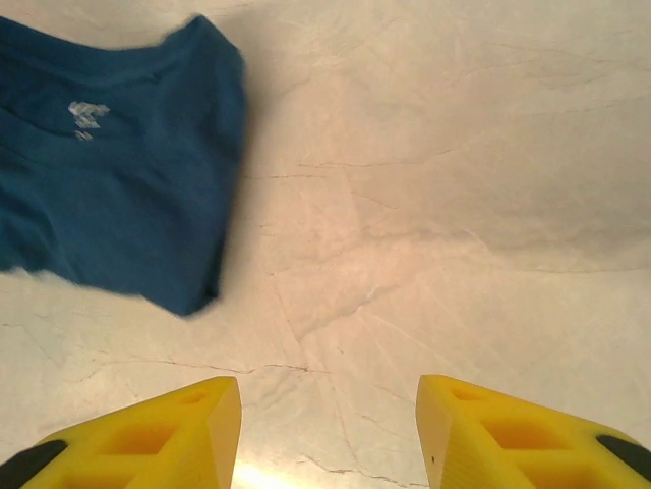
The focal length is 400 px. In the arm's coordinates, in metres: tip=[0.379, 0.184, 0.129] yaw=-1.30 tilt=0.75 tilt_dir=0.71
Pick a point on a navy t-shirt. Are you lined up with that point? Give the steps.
Navy t-shirt: at (120, 142)
Going straight down, the gripper lands at: (414, 359)
Offset right in the picture: about -0.162 m
Offset up in the picture: about 0.130 m
Picture right, in the arm's axes = (cos(yaw), sin(yaw)) = (cos(-1.30), sin(-1.30)) = (0.267, -0.964)
Picture up, in the arm's axes = (-sin(yaw), cos(yaw)) = (0.964, 0.267)
Move = offset right * picture right + offset up * picture up = -0.162 * (0.267, -0.964) + 0.130 * (0.964, 0.267) = (0.082, 0.191) m
Goal = tip + move = (0.379, 0.184) + (0.082, 0.191) = (0.461, 0.375) m
Length of the move = sqrt(0.082^2 + 0.191^2) = 0.208 m
Lined up (within 0.02 m)? 0.208 >= 0.02, so no
